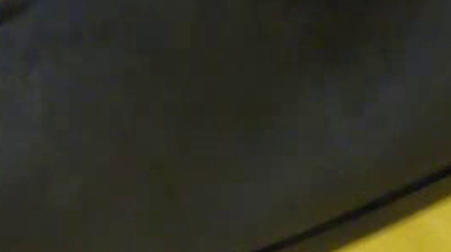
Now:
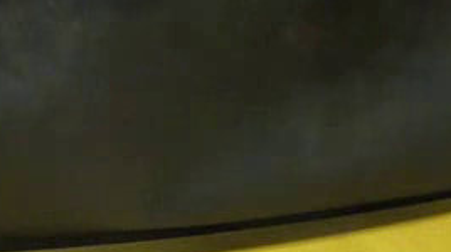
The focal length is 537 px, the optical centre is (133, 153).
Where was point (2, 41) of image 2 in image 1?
out of view
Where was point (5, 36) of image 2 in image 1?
out of view
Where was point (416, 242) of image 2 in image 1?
out of view
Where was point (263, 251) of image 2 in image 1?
out of view
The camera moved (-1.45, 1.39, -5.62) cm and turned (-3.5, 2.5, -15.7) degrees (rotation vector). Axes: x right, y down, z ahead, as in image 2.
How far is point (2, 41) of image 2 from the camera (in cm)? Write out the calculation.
Same point in image 1: out of view, so can't triangulate
Depth by eye: about 42.4 cm
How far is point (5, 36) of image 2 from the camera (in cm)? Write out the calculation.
Same point in image 1: out of view, so can't triangulate
Depth by eye: about 42.2 cm
